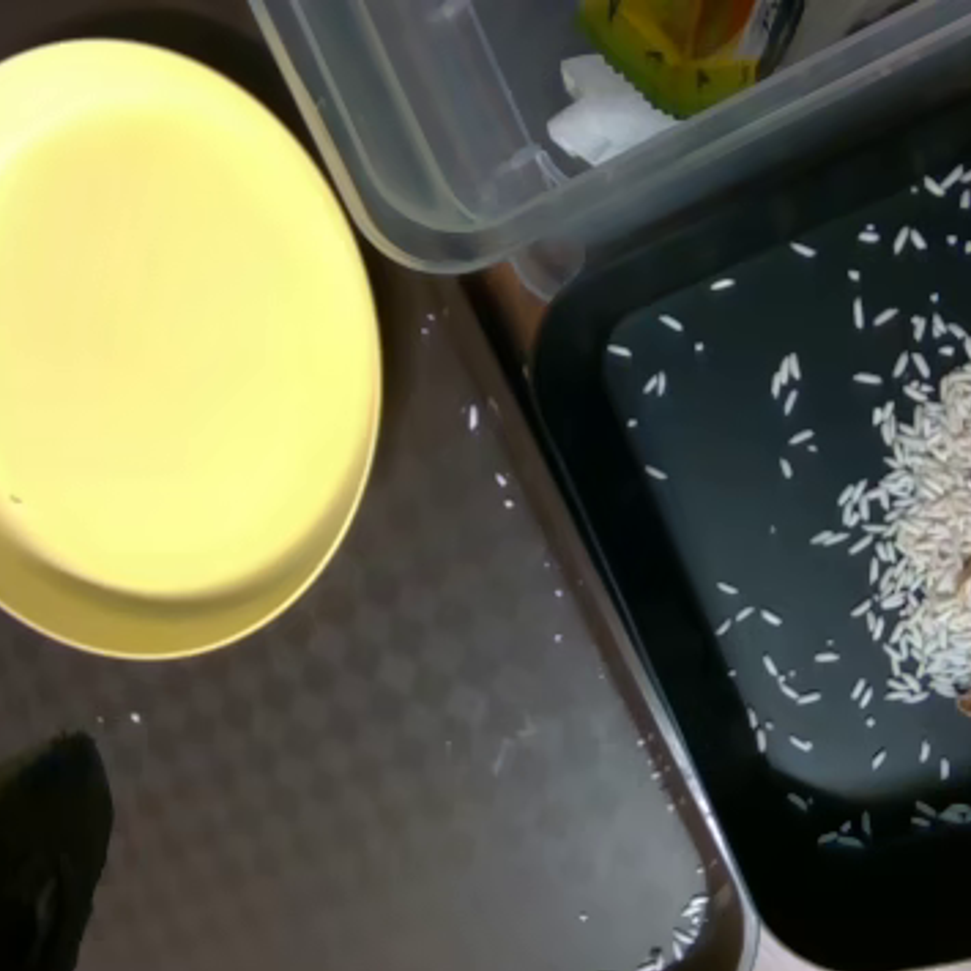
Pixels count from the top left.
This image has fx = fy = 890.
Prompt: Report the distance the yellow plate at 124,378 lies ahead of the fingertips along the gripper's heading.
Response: 203 mm

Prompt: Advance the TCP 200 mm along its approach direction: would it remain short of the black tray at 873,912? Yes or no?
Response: No

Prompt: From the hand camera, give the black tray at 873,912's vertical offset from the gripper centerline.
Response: Down: 139 mm

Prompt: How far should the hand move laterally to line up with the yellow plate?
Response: Left: 134 mm

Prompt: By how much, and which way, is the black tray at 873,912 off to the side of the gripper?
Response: Right: 95 mm

